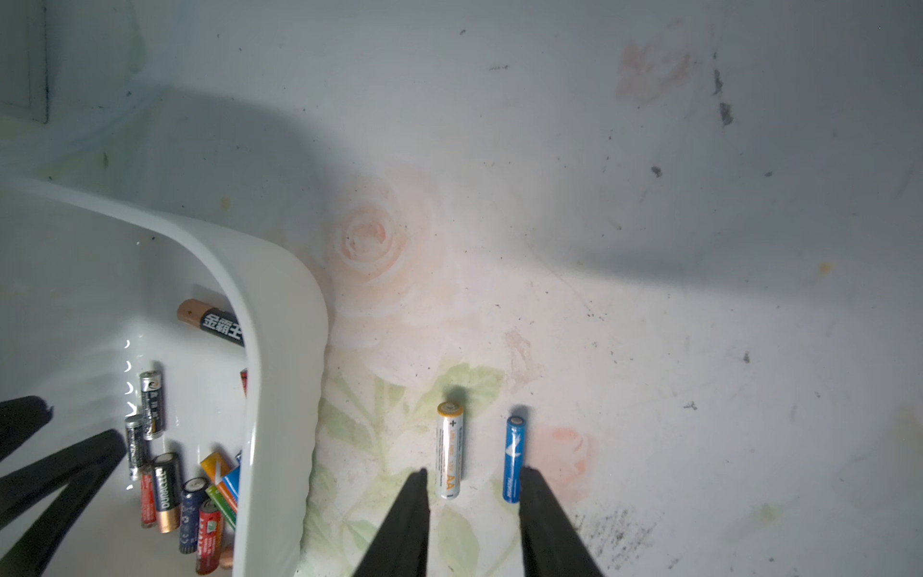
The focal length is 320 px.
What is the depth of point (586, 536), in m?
0.182
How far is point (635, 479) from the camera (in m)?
0.172
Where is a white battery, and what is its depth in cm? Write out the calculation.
Position in the image: (450, 450)
Edge pixels: (449, 498), (450, 401)
Size in the image = √((450 - 449)² + (498 - 401)²) = 97 px
Physical size ≈ 5.1 cm
Distance = focal length · physical size / size in the image = 320 · 5.1 / 97 = 16.8 cm
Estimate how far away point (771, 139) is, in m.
0.138
